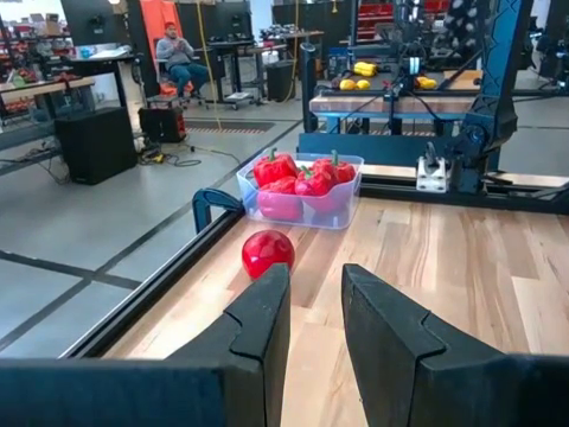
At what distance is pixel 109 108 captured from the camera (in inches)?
135.37

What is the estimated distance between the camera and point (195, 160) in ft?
12.333

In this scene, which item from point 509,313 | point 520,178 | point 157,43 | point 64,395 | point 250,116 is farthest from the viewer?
point 250,116

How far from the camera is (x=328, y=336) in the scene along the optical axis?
15.86 inches

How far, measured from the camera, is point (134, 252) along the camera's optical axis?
2267mm

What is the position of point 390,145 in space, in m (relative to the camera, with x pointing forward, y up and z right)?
(1.433, 0.254, 0.395)

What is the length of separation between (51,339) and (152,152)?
2.591 m

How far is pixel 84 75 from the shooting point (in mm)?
3566

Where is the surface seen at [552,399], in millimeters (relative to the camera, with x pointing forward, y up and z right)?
(36, -18, 26)

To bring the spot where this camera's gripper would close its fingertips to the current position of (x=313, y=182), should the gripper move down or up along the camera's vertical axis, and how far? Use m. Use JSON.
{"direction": "up", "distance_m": 0.068}

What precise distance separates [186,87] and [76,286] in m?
3.494

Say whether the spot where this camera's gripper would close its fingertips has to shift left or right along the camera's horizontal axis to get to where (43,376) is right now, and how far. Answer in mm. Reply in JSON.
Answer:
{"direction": "left", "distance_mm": 32}

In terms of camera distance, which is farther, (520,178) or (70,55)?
(70,55)

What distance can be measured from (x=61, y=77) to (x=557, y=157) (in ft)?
13.682

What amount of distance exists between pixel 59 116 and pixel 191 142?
134.7cm

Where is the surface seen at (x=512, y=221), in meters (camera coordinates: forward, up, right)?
(0.600, -0.012, 0.358)

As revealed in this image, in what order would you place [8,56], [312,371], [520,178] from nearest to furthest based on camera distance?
[312,371] → [520,178] → [8,56]

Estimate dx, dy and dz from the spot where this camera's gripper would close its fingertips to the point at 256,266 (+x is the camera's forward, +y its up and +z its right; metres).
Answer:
(0.364, -0.045, -0.045)

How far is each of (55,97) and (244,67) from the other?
10.493 feet

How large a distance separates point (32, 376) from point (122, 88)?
414.4 cm

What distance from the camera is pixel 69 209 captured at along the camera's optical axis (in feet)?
9.525

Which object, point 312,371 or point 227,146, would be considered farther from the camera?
point 227,146

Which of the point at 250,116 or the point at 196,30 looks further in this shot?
the point at 250,116

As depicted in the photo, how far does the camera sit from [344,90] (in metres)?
1.808

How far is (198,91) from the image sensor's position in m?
5.187

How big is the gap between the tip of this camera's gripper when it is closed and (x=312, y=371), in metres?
0.284

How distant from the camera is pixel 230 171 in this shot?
341.5 cm
